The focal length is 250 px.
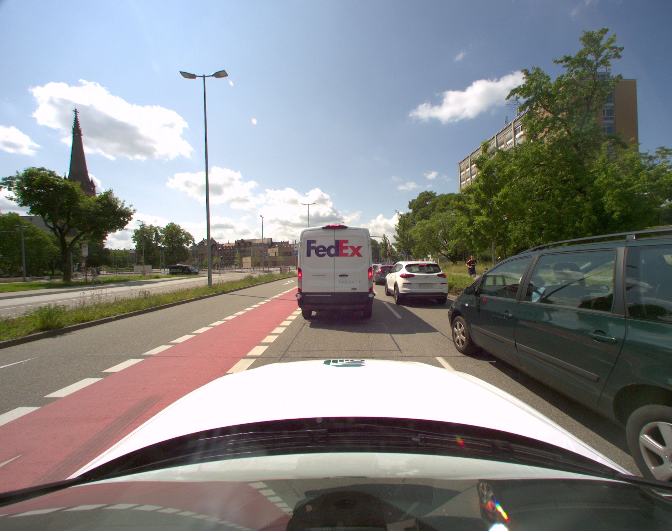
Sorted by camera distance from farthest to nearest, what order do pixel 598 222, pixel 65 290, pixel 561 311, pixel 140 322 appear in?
pixel 65 290
pixel 598 222
pixel 140 322
pixel 561 311

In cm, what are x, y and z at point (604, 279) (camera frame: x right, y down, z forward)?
(214, 12, 203)

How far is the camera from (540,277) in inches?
121

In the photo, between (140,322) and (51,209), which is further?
(51,209)

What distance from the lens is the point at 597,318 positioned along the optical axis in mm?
1917

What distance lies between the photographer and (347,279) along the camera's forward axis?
20.9 feet

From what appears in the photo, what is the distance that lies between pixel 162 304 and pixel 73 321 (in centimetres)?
285

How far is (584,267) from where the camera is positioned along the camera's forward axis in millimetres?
3638

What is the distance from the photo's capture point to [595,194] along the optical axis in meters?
16.5

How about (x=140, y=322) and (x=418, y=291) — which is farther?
(x=418, y=291)

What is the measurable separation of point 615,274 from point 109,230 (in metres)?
36.9

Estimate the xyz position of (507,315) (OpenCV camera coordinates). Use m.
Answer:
(1.97, 0.60, 2.97)

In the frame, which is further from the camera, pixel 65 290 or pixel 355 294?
pixel 65 290

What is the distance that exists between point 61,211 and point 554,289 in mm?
36100

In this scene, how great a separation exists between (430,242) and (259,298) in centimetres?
2849

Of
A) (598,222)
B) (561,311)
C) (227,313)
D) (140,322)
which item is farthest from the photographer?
(598,222)

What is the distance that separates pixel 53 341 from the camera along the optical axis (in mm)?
5287

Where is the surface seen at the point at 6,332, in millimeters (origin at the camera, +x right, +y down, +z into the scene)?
(-7107, 1433, 5352)

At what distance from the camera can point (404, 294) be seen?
8998 millimetres

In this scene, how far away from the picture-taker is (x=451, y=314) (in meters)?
4.66

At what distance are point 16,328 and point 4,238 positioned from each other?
384ft

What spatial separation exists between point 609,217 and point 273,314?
2112 cm

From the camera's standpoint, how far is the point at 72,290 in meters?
18.3
